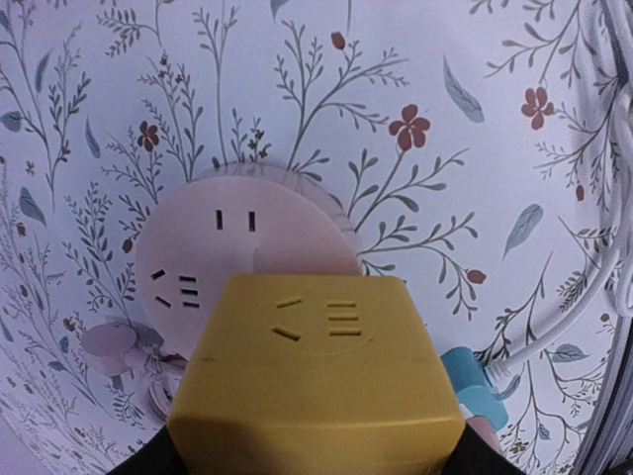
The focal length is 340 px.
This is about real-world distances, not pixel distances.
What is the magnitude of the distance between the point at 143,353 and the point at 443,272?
6.48 inches

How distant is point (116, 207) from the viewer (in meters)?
0.162

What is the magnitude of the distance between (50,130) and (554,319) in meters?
0.312

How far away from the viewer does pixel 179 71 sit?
0.448ft

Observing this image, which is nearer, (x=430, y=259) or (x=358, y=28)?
(x=358, y=28)

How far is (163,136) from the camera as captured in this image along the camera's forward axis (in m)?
0.147

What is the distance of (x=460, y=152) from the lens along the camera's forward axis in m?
0.135

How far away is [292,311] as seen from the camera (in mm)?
86

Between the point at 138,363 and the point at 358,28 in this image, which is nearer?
the point at 358,28

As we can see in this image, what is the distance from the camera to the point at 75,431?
254 millimetres

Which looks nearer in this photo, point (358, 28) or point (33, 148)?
point (358, 28)

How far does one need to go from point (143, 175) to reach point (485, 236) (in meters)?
0.169

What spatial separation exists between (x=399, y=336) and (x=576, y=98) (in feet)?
0.470

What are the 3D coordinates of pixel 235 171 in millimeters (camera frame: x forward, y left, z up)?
(126, 30, 23)

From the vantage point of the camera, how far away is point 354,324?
0.266 ft

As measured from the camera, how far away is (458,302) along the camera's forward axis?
6.18 inches

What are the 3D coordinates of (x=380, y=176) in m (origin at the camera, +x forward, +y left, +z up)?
(0.143, -0.029, 0.024)

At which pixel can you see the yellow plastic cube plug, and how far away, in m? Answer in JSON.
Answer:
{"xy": [315, 371], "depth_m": 0.065}
